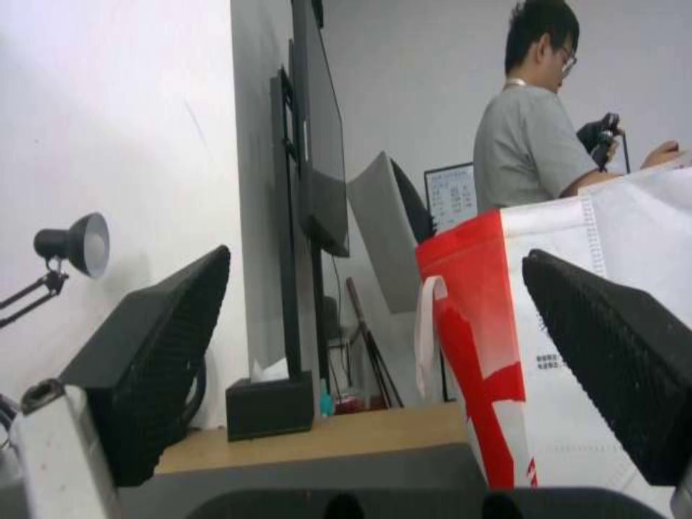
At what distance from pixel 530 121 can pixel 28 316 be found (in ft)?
5.246

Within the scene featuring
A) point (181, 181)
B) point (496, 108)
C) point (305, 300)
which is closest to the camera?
point (181, 181)

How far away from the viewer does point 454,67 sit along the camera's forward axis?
3188mm

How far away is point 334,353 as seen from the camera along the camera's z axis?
204.7cm

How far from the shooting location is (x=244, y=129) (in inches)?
42.00

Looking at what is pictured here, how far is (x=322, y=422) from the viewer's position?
3.020 ft

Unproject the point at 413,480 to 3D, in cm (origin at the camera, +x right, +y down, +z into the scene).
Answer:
(10.1, 26.7, 56.1)

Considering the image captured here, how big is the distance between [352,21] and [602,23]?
7.228ft

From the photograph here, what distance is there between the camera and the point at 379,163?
1796 millimetres

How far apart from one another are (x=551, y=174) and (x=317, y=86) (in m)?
0.752

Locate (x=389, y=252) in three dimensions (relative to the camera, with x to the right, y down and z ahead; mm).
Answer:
(228, -32, 2032)

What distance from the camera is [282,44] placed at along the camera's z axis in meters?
1.579

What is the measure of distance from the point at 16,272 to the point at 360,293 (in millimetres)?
2368

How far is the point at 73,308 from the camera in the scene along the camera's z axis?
101.4 centimetres

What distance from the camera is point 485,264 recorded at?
40.6 cm

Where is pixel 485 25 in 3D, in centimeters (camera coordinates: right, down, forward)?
(124.0, -161.8, 318.7)

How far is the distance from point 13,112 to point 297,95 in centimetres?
89.1

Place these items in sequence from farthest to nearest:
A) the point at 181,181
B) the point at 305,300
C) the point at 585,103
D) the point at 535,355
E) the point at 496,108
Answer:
the point at 585,103 > the point at 305,300 > the point at 496,108 > the point at 181,181 > the point at 535,355

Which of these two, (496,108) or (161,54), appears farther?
(496,108)

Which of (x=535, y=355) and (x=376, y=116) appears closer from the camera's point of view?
(x=535, y=355)

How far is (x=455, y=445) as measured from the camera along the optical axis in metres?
0.669

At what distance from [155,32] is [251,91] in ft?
0.989

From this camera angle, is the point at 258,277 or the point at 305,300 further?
the point at 305,300
